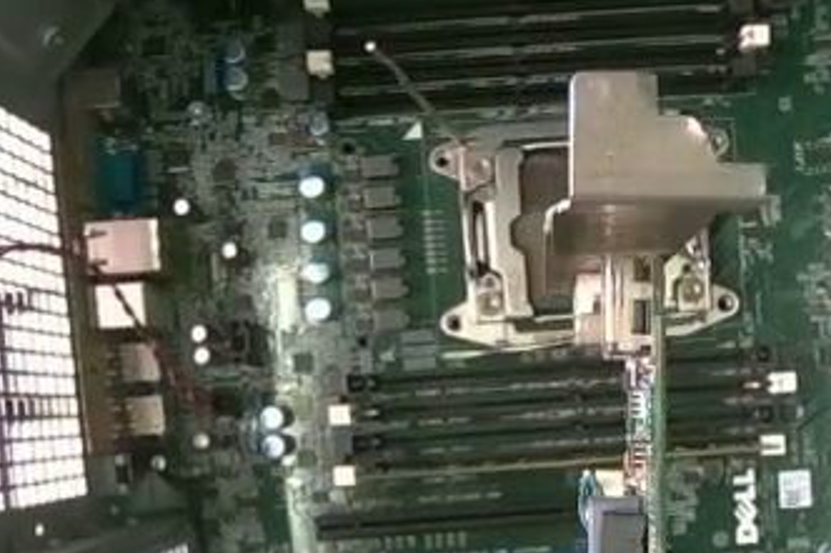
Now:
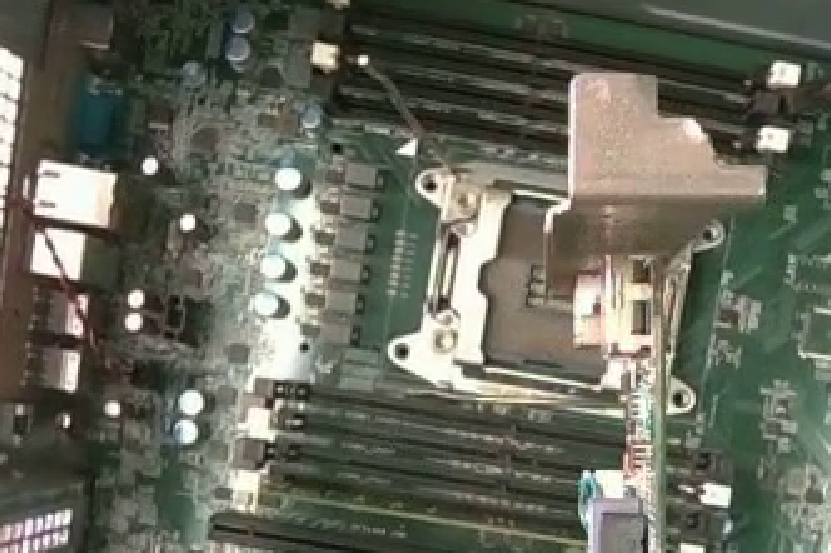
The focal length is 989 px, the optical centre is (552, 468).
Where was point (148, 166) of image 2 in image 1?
[180, 207]
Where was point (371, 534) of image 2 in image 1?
[467, 500]
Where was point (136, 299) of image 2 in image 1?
[199, 333]
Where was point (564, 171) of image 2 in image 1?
[564, 117]
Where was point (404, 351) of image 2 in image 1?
[456, 322]
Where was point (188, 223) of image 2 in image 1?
[230, 251]
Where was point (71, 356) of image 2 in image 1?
[152, 401]
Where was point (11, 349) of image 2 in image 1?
[98, 405]
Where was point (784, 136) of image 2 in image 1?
[764, 31]
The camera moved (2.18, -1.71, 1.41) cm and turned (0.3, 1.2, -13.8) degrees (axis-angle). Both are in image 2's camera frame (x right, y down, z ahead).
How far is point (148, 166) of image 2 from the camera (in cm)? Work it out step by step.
Match in image 1: (180, 207)
Lens distortion: small
Corrected for the turn = (180, 207) rotated by (-0.3, -1.2, 13.8) degrees = (230, 126)
Parallax in x = 230 - 148 = 82 px
Pixels from centre = 230 - 552 = -322 px
Depth = (focal length * move right - pixels from centre * move ahead) / parallax = (989 * 2.18 - (-322) * 1.41) / 82 = (2156.02 - (-454.02)) / 82 = 2610.04 / 82 = 31.8 cm
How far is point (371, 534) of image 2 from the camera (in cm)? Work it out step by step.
Match in image 1: (467, 500)
Lens distortion: small
Corrected for the turn = (467, 500) rotated by (-0.3, -1.2, 13.8) degrees = (440, 481)
Parallax in x = 440 - 371 = 69 px
Pixels from centre = 440 - 552 = -112 px
Depth = (focal length * move right - pixels from centre * move ahead) / parallax = (989 * 2.18 - (-112) * 1.41) / 69 = (2156.02 - (-157.92)) / 69 = 2313.94 / 69 = 33.5 cm
